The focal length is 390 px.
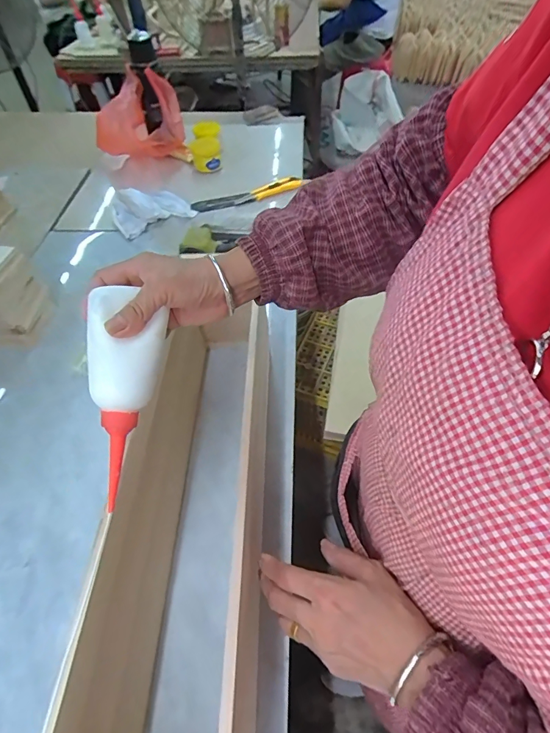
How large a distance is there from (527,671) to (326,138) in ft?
8.262

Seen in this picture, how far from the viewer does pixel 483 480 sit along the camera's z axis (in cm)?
15.0

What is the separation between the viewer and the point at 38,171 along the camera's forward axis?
3.265 feet

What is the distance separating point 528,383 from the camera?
0.141m

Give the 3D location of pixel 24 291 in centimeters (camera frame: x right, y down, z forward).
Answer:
(-42.2, -12.6, 64.9)

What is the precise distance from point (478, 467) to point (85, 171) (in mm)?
1199

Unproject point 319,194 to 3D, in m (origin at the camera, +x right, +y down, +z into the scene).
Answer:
(0.040, -0.155, 0.347)

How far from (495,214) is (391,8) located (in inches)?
105.08

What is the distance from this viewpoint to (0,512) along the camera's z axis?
0.510m

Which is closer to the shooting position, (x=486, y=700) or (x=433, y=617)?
(x=486, y=700)

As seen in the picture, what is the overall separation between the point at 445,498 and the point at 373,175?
0.887ft

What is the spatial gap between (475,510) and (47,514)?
0.540 meters

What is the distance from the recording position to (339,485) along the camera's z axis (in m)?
0.375

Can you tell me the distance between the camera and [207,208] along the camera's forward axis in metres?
0.941

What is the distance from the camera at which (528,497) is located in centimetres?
13.6

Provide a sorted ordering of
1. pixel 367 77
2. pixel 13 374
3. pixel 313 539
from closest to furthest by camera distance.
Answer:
pixel 13 374 < pixel 313 539 < pixel 367 77

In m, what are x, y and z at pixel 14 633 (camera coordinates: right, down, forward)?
(-0.290, 0.298, 0.430)

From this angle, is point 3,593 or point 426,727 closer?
point 426,727

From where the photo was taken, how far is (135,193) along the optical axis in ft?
2.892

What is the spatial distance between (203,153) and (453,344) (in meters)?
1.053

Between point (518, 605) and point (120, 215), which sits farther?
point (120, 215)

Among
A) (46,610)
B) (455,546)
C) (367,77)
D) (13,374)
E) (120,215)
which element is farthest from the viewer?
(367,77)

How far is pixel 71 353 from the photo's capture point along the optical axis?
26.58 inches
